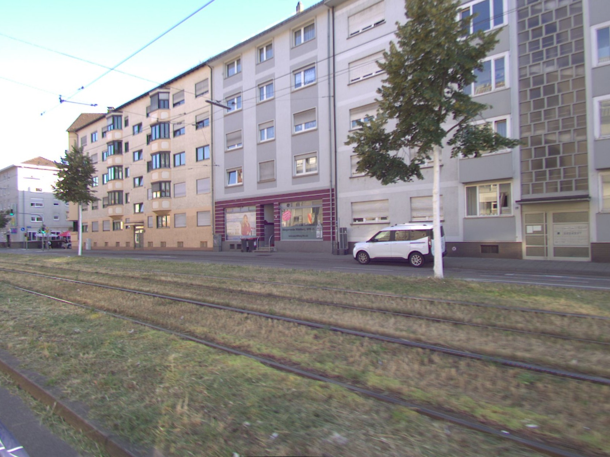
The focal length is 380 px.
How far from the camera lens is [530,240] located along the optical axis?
677 inches

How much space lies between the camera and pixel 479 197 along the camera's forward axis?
64.1 ft

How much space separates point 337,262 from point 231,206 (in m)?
12.5

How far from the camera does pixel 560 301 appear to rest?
7.05 meters

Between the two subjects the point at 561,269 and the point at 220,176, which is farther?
the point at 220,176

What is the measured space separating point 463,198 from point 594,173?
499 cm

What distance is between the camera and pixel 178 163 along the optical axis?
119 feet

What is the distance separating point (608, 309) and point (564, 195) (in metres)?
11.8

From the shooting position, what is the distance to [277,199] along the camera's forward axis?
26.9 m

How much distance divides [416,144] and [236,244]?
21191 mm

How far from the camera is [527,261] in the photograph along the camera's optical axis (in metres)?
16.3

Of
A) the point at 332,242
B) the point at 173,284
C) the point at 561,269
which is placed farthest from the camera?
the point at 332,242

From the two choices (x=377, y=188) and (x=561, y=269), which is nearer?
(x=561, y=269)

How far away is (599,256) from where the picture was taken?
15.6 m

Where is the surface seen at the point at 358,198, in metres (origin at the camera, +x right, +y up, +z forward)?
(3.16, 1.72, 22.65)

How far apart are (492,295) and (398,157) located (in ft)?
14.3

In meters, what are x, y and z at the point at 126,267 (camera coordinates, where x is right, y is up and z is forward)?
(-8.26, -1.73, 17.18)

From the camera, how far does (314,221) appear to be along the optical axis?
25029mm

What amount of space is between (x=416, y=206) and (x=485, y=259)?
4.38 meters

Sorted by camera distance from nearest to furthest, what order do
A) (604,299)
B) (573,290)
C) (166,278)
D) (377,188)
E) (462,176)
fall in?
(604,299) < (573,290) < (166,278) < (462,176) < (377,188)

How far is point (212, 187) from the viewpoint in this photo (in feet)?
103

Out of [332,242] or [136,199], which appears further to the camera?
[136,199]

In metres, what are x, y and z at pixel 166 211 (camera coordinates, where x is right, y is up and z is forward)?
(-13.20, 1.56, 35.44)
